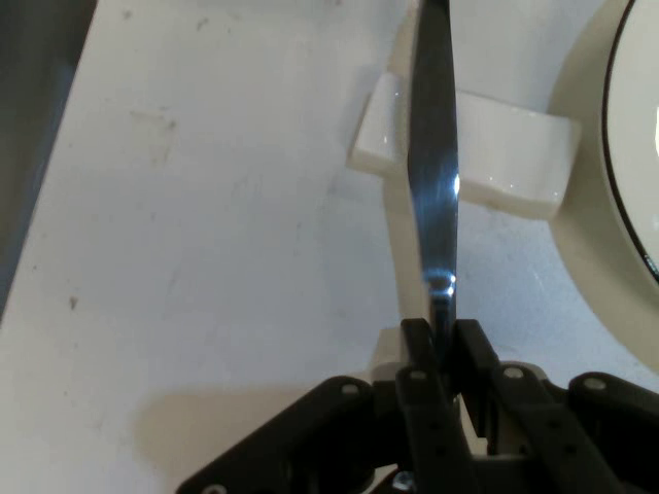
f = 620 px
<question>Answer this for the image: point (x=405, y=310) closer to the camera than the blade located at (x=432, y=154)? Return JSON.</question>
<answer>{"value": false}</answer>
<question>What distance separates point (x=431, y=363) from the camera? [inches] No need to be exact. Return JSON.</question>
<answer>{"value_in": 6}</answer>
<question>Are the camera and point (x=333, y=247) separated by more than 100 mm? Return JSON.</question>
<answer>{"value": true}</answer>
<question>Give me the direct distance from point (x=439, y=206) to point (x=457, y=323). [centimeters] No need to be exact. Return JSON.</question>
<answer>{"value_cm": 4}</answer>
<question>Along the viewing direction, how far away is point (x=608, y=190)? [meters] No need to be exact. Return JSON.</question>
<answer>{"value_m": 0.19}</answer>
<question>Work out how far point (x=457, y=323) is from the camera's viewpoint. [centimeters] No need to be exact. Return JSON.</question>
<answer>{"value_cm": 17}</answer>
